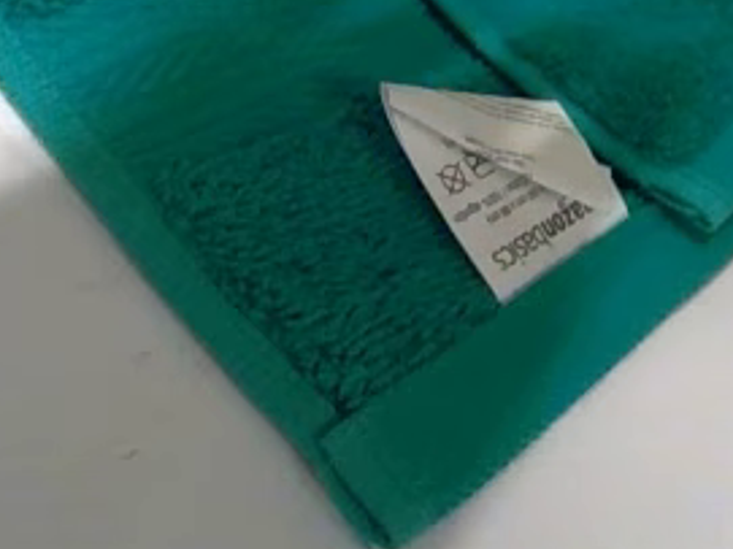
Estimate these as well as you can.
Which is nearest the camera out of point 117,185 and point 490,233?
point 117,185
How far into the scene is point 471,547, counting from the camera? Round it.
about 0.16 m
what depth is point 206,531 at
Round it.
about 0.15 m
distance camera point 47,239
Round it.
about 0.16 m
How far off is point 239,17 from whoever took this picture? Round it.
about 0.21 m
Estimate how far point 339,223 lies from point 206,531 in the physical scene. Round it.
about 0.06 m
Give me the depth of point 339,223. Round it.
about 0.19 m
